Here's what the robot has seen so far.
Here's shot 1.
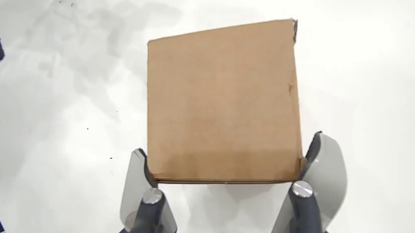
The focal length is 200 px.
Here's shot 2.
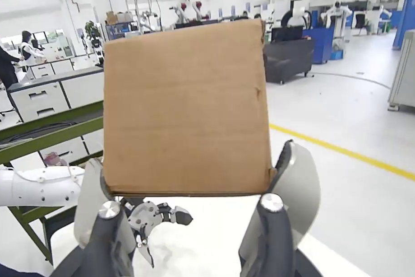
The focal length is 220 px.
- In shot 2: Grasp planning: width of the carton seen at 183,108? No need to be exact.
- 8 centimetres
